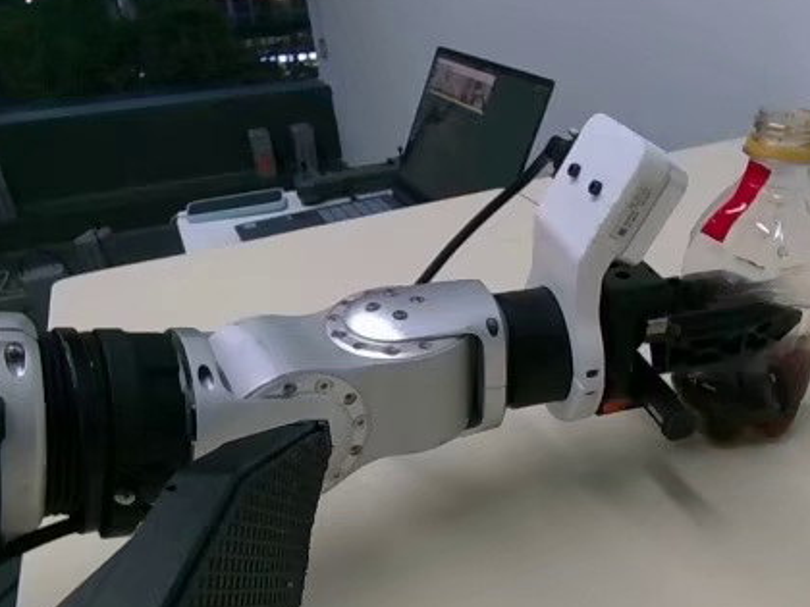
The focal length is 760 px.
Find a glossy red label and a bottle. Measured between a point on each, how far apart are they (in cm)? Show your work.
Glossy red label: at (755, 178), depth ~ 31.0 cm
Bottle: at (768, 241), depth ~ 30.8 cm
Difference across the image ~ 2.7 cm
Depth difference = 31.0 - 30.8 = 0.2 cm
Distance = sqrt(difference across the image**2 + depth difference**2) = sqrt(2.7**2 + 0.2**2) = 2.7 cm
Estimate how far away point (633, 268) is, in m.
0.299
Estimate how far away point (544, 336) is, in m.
0.286
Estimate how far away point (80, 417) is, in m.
0.216
